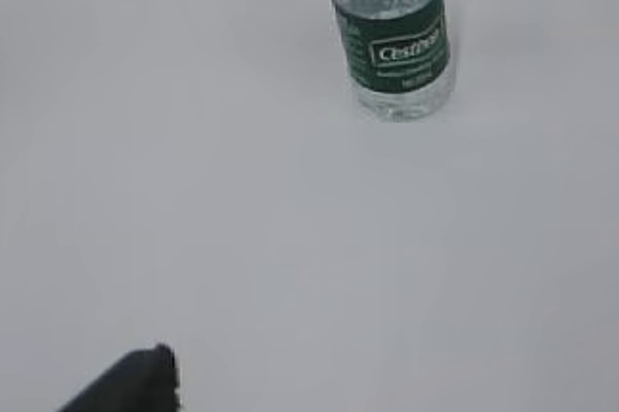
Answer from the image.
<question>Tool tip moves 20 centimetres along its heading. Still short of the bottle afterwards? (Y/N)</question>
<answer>Y</answer>
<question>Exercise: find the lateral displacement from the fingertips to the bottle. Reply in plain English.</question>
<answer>Seen from the wrist camera, the bottle is offset from the fingertips by 0.7 centimetres to the left.</answer>
